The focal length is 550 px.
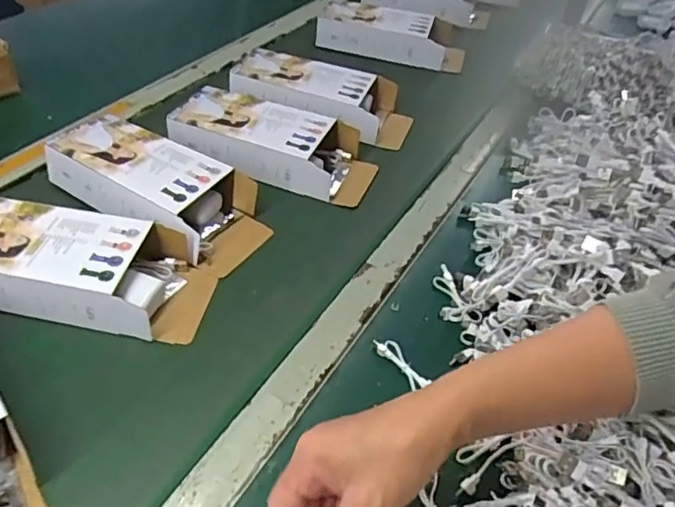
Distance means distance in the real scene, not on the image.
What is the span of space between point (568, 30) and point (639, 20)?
17.84 inches

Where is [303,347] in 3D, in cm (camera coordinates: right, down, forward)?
(-3.1, 8.5, 50.1)

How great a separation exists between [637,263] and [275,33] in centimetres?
72.2

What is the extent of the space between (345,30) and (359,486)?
0.802m

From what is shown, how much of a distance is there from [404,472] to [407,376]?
188 millimetres

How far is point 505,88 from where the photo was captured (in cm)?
85.0

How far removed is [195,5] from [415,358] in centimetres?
122.0

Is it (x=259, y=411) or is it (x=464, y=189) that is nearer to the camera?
(x=259, y=411)

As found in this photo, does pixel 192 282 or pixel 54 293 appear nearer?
pixel 54 293

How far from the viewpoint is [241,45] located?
92.3cm

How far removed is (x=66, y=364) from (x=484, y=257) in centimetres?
40.3

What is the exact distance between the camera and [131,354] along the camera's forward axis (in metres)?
0.492

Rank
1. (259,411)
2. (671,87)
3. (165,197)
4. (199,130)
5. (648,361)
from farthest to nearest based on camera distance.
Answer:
(671,87) → (199,130) → (165,197) → (259,411) → (648,361)

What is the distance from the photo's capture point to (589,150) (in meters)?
0.597

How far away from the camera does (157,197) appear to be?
57.1 centimetres

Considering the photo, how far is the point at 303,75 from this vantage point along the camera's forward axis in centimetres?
76.9

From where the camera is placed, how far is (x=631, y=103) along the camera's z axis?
69.4 centimetres

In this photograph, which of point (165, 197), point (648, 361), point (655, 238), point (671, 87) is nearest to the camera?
point (648, 361)

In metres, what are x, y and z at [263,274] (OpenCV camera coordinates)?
(-0.078, 0.022, 0.588)

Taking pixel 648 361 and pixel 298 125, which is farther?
pixel 298 125

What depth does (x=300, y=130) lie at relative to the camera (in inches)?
26.73

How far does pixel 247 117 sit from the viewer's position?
68.9 cm

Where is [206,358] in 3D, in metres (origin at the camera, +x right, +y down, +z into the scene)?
(-0.120, 0.096, 0.506)
